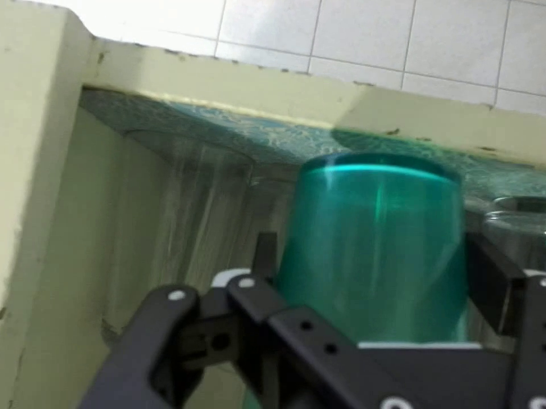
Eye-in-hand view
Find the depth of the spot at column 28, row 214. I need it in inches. About 6.2 in
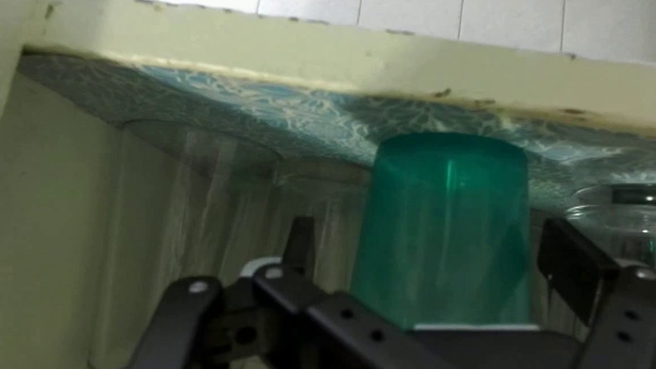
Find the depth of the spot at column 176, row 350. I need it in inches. About 3.4 in
